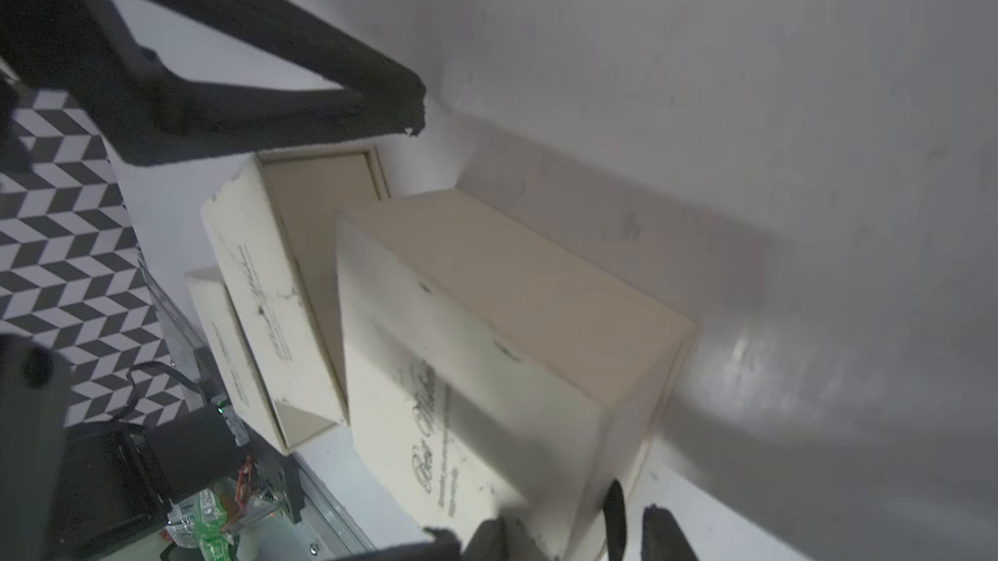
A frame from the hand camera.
- sideways and up-down fingertip shift to the cream drawer-style jewelry box at pixel (500,351): Left by 1.0 cm, up by 4.2 cm
